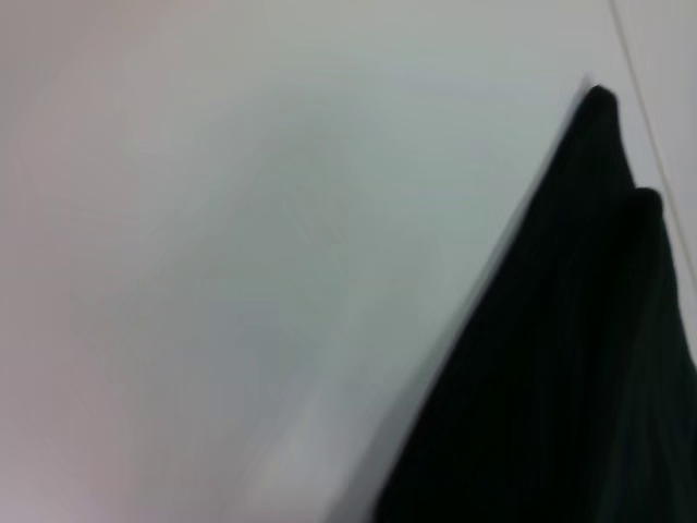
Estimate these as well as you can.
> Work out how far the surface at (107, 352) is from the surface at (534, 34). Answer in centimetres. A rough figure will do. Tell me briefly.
20cm
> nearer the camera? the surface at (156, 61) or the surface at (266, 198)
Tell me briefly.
Closer: the surface at (156, 61)
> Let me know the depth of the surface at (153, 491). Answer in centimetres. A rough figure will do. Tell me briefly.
Roughly 13cm.
